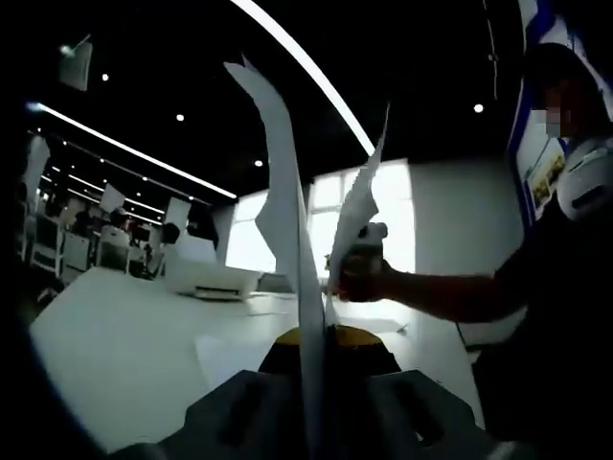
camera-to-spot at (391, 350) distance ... 0.3 m
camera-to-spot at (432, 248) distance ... 2.3 m
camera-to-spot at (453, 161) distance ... 2.4 m
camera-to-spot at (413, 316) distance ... 0.7 m
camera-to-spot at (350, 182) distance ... 3.2 m
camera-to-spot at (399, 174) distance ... 2.8 m
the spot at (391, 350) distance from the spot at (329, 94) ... 2.0 m
